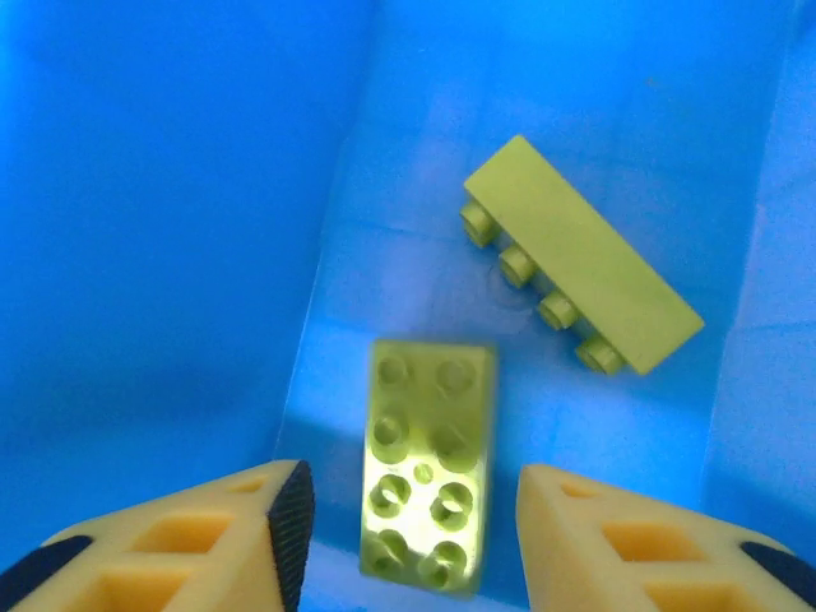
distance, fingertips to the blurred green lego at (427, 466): 0.032 m
